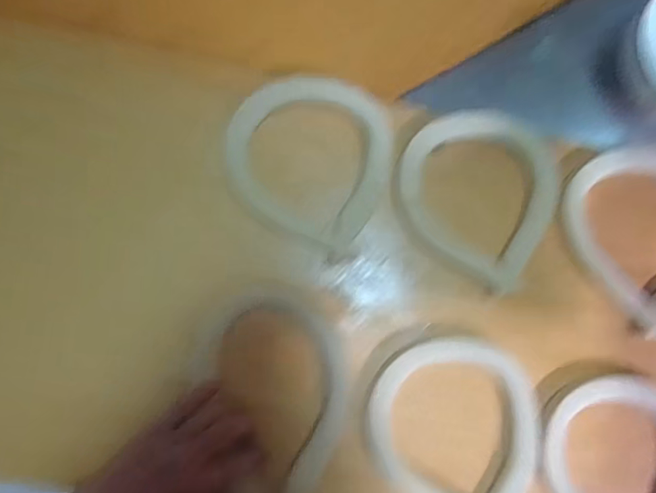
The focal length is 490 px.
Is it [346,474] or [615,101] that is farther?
[615,101]

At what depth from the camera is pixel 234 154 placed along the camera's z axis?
449 millimetres

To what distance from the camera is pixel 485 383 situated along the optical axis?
453 mm

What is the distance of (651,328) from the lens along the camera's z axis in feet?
1.486

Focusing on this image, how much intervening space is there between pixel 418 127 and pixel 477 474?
324mm

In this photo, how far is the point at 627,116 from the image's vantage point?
0.479m

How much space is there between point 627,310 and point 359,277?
9.94 inches

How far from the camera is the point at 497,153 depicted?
46.8 centimetres

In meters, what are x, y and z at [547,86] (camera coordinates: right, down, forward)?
(0.228, -0.166, 0.509)

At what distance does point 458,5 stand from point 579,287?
1.015ft

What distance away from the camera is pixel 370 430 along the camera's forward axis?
0.436m

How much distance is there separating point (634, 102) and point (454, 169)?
18.4 centimetres

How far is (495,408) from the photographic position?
44.7 cm

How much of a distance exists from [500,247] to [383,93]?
0.200 metres

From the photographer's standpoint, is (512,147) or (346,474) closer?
(346,474)

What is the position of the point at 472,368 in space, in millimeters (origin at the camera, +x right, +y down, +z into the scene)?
(134, 113, 456)

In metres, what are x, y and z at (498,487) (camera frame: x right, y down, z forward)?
(0.150, 0.212, 0.433)

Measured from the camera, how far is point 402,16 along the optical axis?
52.1 cm

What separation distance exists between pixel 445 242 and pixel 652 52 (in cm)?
25.2

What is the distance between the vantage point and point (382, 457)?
1.427 ft
